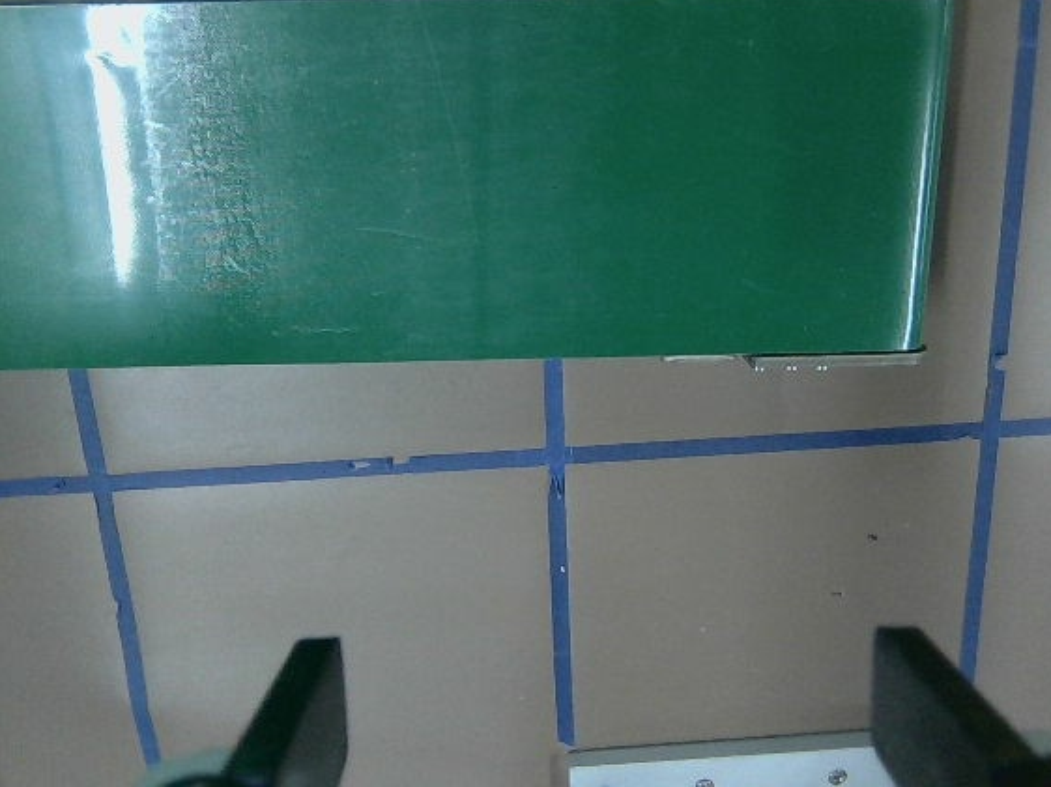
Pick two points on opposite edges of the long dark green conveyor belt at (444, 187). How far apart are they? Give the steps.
True span ~ 14.6 cm
Edge pixels: (441, 0), (448, 357)
Span in pixels = sqrt((448 - 441)**2 + (357 - 0)**2) = 357 px
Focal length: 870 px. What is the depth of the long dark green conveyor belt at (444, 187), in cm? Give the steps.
Depth = focal length * true span / span in pixels = 870 * 14.6 / 357 = 35.6 cm
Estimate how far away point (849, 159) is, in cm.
36.5
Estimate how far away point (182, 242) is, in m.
0.365
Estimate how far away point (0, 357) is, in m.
0.372
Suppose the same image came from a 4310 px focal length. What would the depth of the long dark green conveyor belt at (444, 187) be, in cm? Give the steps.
Depth = focal length * true span / span in pixels = 4310 * 14.6 / 357 = 176.3 cm
